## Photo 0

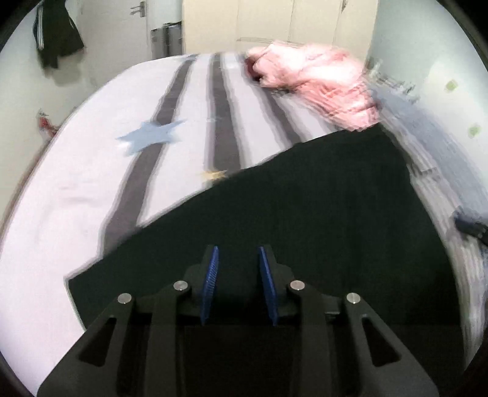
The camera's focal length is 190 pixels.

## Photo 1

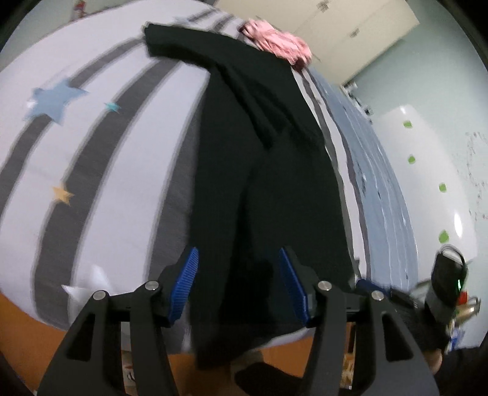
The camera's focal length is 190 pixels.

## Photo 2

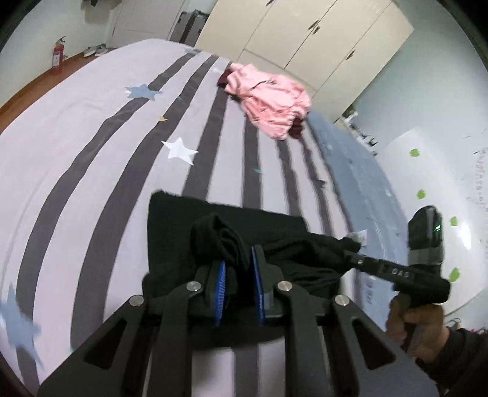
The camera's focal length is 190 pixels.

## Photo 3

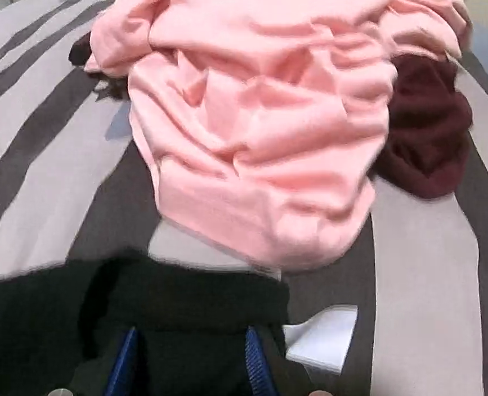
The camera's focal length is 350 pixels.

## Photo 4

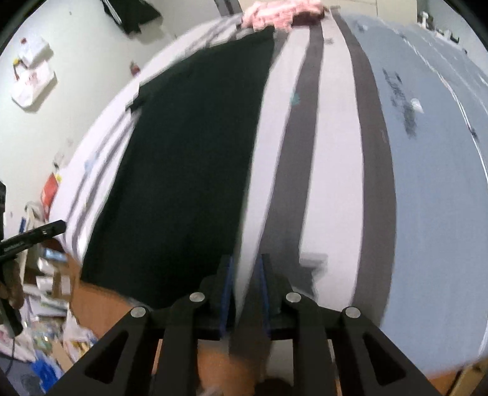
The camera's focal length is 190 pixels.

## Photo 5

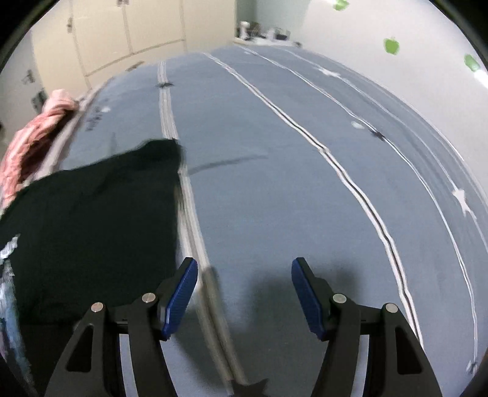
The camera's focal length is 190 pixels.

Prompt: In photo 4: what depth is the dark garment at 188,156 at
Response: From the lens, the dark garment at 188,156 is about 257 mm away.

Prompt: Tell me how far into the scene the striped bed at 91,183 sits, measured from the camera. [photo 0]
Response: The striped bed at 91,183 sits 184 mm from the camera.

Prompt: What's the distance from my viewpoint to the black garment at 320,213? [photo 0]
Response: By my estimate, the black garment at 320,213 is 164 mm from the camera.

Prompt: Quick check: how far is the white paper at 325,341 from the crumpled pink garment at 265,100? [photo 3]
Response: The vector from the white paper at 325,341 to the crumpled pink garment at 265,100 has a length of 107 mm.

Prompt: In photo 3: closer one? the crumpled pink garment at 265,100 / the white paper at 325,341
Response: Between the white paper at 325,341 and the crumpled pink garment at 265,100, the nearer to the camera turns out to be the white paper.

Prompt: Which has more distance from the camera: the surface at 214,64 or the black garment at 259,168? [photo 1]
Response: When the black garment at 259,168 and the surface at 214,64 are compared by camera distance, the farther is the surface at 214,64.

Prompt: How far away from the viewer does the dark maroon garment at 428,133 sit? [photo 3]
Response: The z-distance from the camera to the dark maroon garment at 428,133 is 171 mm.

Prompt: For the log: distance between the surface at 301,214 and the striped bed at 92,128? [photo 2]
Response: Measured in 3D, the distance from the surface at 301,214 to the striped bed at 92,128 is 455 mm.

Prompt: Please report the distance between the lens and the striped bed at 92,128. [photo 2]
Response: Along the camera's viewing axis, the striped bed at 92,128 is 253 mm out.

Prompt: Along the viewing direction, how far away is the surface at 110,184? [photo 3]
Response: The camera is separated from the surface at 110,184 by 178 mm.

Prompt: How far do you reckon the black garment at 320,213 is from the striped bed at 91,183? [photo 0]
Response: The estimated distance from the striped bed at 91,183 to the black garment at 320,213 is 264 mm.

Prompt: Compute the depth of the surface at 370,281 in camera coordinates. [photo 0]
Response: The surface at 370,281 appears at a camera distance of 125 mm.

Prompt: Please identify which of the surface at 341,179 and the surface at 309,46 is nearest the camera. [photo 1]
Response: Checking the surface at 341,179 against the surface at 309,46, the one with less depth is the surface at 341,179.

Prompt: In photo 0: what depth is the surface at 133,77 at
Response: The surface at 133,77 has a depth from the camera of 445 mm.

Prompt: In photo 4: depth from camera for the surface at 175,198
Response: From where the picture was taken, the surface at 175,198 is about 230 mm away.

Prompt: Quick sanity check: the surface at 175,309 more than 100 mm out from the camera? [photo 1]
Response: No.

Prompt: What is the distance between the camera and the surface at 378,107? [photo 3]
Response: From where the picture was taken, the surface at 378,107 is about 160 mm away.

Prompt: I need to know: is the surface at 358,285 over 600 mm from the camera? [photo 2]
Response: No.

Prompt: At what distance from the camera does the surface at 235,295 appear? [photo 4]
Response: The distance between the lens and the surface at 235,295 is 166 mm.

